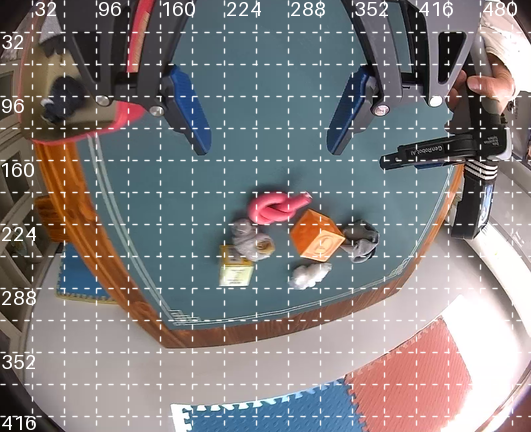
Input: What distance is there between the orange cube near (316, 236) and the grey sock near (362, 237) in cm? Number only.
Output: 11.4
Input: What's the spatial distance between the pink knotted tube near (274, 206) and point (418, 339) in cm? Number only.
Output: 89.5
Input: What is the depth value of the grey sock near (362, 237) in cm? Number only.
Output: 33.3
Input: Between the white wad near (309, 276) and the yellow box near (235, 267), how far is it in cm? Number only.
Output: 16.0
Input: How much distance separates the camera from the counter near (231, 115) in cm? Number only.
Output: 21.2
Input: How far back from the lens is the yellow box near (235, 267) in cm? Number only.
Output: 28.0
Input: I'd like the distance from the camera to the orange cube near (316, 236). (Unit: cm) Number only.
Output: 27.9
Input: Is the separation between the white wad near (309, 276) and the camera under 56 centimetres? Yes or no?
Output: Yes.
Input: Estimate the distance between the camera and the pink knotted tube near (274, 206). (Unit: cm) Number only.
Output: 28.0
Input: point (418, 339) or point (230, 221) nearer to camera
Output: point (230, 221)
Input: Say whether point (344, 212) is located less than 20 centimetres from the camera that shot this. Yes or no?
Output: No.
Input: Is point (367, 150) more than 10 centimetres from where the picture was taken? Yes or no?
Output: Yes.
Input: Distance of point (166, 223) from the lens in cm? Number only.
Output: 26.5
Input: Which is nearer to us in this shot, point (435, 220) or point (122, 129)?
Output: point (122, 129)
